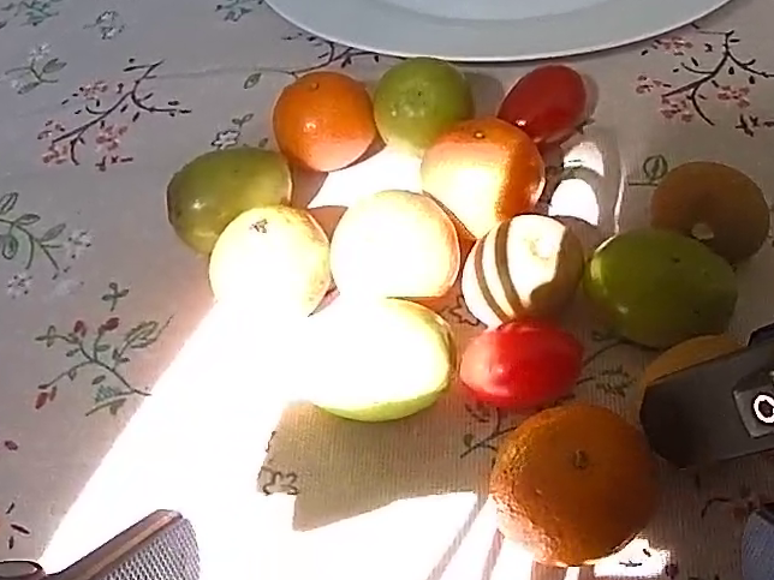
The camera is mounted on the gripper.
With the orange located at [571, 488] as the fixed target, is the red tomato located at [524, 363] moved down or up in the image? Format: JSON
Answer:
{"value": "down"}
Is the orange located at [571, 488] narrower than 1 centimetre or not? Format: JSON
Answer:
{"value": false}
